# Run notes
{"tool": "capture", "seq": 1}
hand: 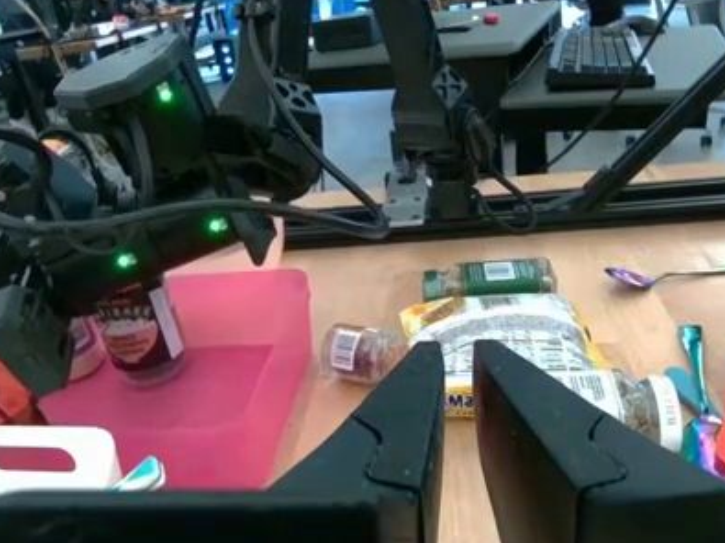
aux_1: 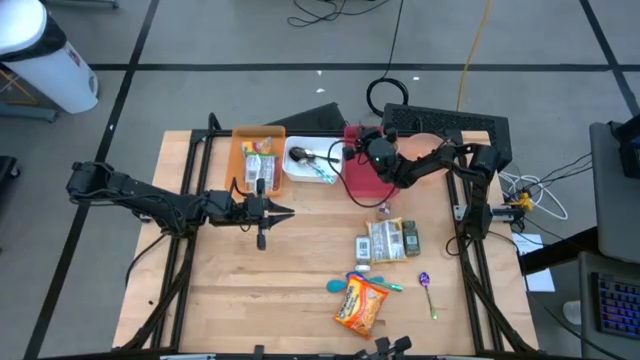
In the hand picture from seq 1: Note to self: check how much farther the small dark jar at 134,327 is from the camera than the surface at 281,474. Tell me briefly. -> About 74 millimetres further away.
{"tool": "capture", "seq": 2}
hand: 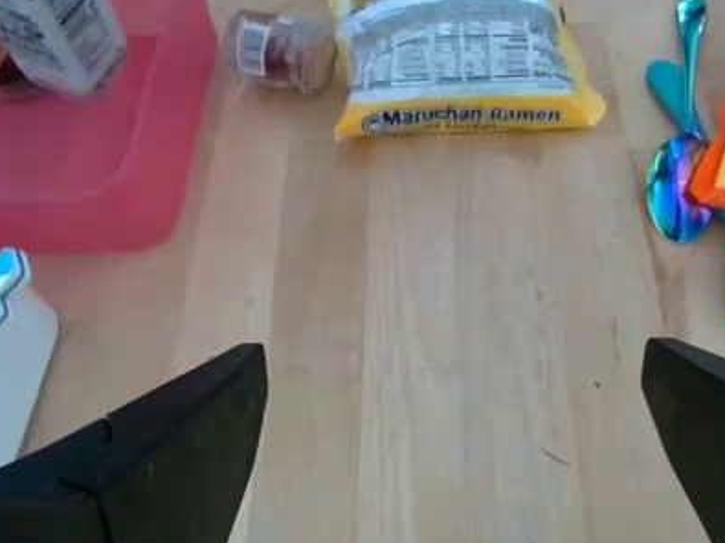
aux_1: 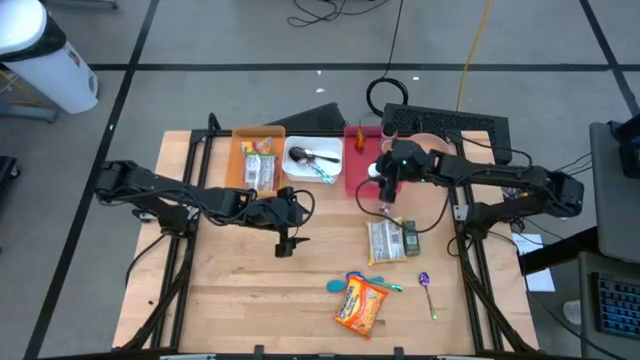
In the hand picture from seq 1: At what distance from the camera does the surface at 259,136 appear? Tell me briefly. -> Somewhere near 367 millimetres.
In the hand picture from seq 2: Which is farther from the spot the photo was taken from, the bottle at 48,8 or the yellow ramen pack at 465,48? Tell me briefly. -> Farther: the yellow ramen pack
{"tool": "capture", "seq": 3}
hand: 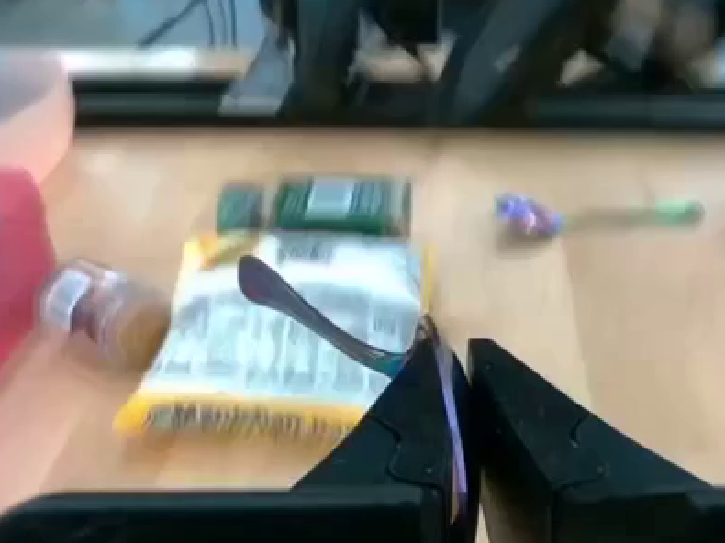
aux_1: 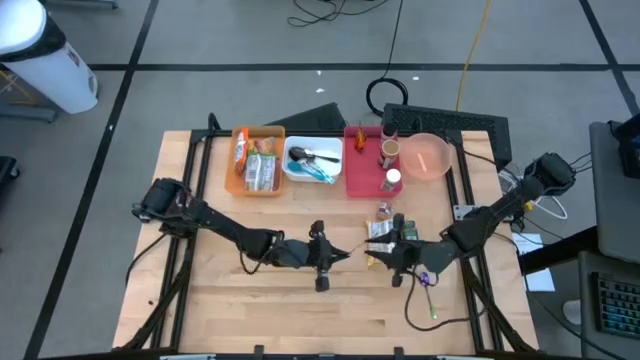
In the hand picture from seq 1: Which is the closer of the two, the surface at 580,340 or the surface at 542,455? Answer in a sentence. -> The surface at 542,455 is the nearer one.
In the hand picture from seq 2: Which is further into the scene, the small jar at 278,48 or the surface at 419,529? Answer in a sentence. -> The small jar at 278,48 is deeper.
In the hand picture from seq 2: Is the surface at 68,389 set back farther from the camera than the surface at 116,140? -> No
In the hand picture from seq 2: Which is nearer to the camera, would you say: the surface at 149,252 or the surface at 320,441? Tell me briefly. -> the surface at 320,441
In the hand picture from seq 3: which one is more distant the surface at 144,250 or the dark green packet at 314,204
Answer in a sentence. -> It would be the surface at 144,250.
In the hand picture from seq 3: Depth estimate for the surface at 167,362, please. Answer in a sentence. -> I'd say 261 millimetres.
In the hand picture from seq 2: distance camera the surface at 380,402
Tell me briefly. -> 272 millimetres from the camera.
